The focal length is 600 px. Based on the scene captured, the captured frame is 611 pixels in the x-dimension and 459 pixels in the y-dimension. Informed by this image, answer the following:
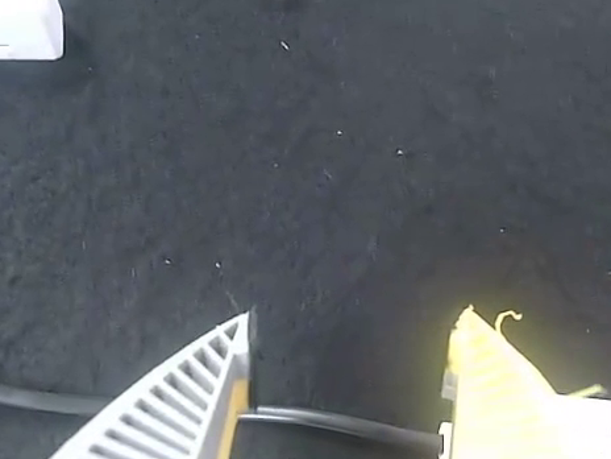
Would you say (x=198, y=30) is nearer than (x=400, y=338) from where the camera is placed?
No

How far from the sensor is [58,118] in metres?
0.211

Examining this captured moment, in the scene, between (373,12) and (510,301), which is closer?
(510,301)

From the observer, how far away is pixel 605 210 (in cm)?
21.4

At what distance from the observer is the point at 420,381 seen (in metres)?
0.178

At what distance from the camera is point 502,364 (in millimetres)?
96

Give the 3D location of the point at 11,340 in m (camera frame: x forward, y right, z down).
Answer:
(0.172, -0.084, 0.032)

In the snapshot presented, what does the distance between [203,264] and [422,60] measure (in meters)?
0.123

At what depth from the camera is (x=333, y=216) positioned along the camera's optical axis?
203 mm

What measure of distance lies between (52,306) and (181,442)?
0.103 m

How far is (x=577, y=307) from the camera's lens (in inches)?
7.65

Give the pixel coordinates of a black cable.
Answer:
(332,425)

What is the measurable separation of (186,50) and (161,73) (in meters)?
0.014

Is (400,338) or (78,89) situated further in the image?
(78,89)

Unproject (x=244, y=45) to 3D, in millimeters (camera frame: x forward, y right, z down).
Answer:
(236, -24, -71)

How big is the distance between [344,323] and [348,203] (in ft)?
0.143

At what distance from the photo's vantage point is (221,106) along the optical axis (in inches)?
8.69

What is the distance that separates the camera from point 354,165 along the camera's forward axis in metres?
0.214
